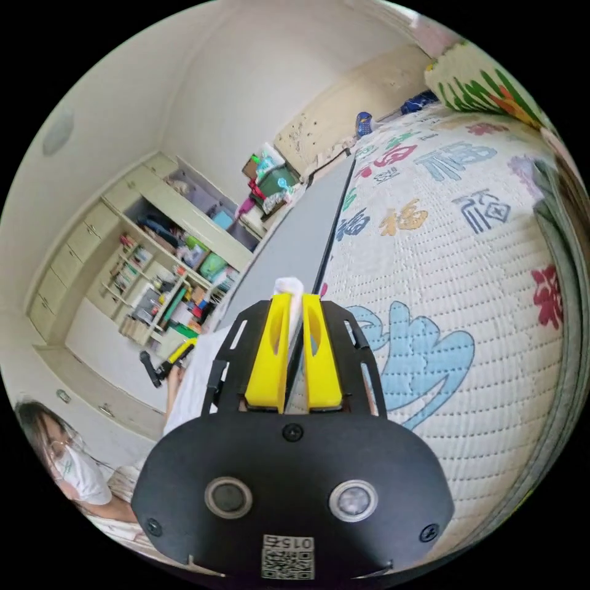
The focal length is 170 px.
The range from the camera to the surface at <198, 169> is 267cm.
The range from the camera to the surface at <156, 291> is 274cm.
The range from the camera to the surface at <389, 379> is 14cm.
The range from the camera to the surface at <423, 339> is 14cm.
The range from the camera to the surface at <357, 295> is 24cm.
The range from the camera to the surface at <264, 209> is 241cm.
